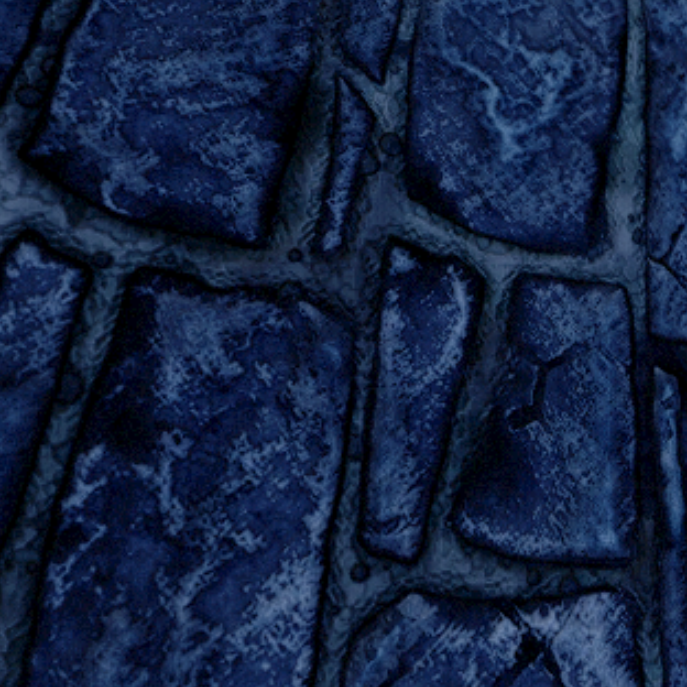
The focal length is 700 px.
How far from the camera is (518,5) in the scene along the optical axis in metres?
1.57

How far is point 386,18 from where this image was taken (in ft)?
4.73

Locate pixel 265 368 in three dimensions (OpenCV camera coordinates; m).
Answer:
(-0.12, 0.03, 1.24)

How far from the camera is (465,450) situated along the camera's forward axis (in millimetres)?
1331

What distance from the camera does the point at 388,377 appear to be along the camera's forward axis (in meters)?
1.31

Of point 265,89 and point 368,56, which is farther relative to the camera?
point 368,56

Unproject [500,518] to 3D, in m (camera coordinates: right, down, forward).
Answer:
(0.30, 0.32, 1.33)

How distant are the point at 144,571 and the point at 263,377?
0.32m

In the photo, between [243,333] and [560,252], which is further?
[560,252]

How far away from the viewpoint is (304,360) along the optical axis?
1.26 m

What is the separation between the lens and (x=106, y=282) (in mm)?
1183

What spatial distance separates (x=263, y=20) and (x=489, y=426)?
35.5 inches

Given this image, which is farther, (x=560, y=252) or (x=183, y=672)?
(x=560, y=252)

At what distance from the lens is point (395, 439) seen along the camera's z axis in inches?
50.9

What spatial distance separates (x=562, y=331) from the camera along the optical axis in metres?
1.45

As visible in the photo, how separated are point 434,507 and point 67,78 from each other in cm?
97

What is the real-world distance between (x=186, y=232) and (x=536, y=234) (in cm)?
72

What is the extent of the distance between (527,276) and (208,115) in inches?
27.8

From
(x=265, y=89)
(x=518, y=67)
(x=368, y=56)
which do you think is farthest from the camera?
(x=518, y=67)

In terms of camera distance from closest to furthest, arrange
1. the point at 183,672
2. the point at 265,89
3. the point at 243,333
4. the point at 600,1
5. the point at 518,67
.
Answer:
1. the point at 183,672
2. the point at 243,333
3. the point at 265,89
4. the point at 518,67
5. the point at 600,1

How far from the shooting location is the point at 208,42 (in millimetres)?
1303

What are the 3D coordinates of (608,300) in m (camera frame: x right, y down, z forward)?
(0.59, -0.10, 1.50)

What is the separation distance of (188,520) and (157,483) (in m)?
0.07
